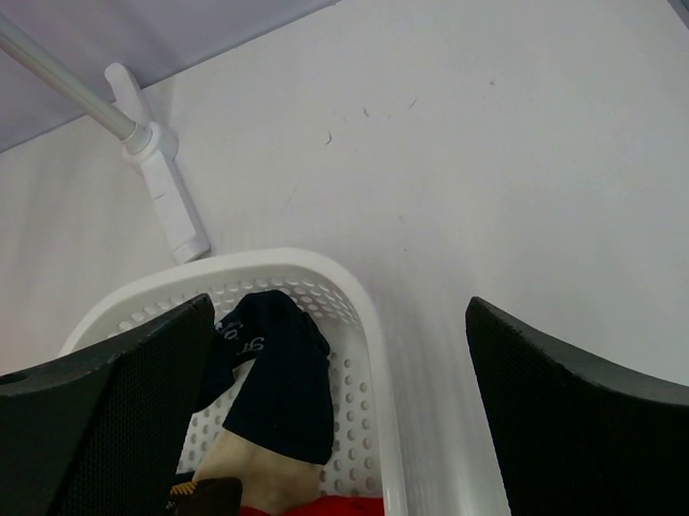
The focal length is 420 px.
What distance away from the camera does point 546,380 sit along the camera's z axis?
0.092 metres

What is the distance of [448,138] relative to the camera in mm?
353

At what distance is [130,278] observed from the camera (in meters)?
0.420

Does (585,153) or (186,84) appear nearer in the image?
(585,153)

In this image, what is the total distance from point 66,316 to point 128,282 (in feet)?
0.269

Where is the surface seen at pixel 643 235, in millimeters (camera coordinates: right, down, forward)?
(191, -14, 267)

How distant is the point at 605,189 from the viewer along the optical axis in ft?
0.945

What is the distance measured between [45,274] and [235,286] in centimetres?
33.4

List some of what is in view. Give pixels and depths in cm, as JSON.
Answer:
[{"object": "navy sock", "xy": [275, 387], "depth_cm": 25.3}]

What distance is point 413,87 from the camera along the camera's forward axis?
1.278 feet

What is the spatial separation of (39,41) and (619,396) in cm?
69.0

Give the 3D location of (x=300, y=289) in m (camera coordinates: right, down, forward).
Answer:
(-0.029, 0.021, 0.270)

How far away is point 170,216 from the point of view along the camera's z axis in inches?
16.00

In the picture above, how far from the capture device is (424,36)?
413mm

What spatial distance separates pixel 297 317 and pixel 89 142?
474 millimetres

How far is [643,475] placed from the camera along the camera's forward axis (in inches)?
2.49

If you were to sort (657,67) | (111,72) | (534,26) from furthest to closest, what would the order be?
1. (111,72)
2. (534,26)
3. (657,67)

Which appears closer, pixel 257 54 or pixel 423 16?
pixel 423 16
